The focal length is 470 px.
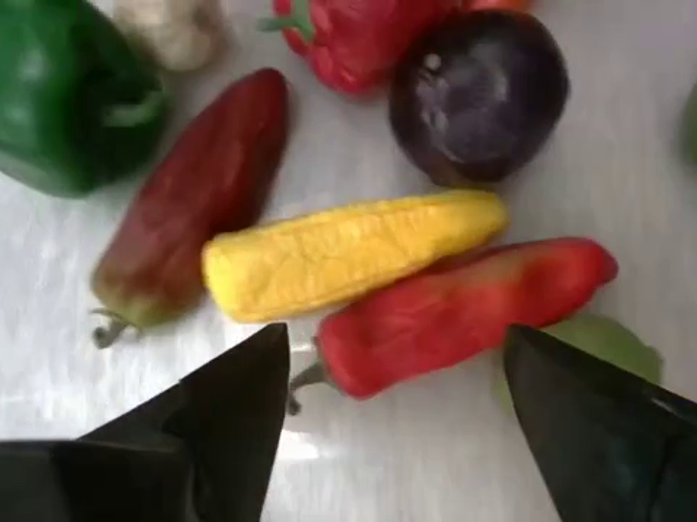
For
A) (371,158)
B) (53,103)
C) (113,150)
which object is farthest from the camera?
(371,158)

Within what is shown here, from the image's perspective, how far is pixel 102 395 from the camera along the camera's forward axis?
0.197 m

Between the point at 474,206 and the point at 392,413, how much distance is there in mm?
88

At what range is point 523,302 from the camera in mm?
161

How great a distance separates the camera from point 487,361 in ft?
0.614

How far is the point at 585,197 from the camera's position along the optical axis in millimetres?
194

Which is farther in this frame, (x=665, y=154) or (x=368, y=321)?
(x=665, y=154)

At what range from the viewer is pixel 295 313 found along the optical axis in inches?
6.73

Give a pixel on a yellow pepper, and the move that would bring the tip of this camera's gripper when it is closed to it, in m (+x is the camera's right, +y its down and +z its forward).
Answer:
(349, 257), offset (-0.011, -0.021, 0.053)

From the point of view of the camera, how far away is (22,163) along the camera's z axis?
166mm

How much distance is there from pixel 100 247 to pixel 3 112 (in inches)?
2.83

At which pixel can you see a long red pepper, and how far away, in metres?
(465,311), 0.161 metres

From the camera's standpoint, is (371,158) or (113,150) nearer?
(113,150)

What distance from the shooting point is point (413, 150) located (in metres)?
0.174

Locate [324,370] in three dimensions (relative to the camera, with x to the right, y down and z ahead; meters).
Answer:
(-0.008, 0.039, 0.167)

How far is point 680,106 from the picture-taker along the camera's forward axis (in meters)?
0.195

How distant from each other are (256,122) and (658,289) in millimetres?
173

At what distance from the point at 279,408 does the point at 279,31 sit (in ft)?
0.594

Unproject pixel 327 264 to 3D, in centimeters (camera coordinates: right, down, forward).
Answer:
(-0.7, 0.1, 16.2)
